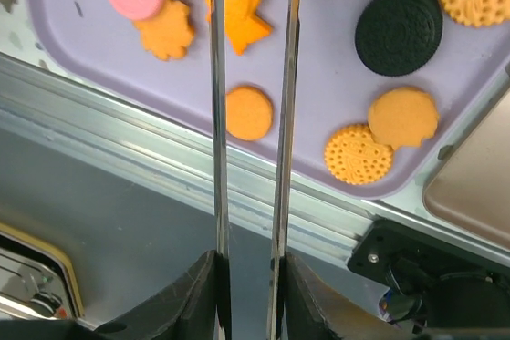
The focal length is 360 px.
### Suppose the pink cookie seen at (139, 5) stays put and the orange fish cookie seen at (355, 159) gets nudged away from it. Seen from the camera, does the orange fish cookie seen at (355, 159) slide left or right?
Right

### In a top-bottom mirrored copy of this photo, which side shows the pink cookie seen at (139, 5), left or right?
Left

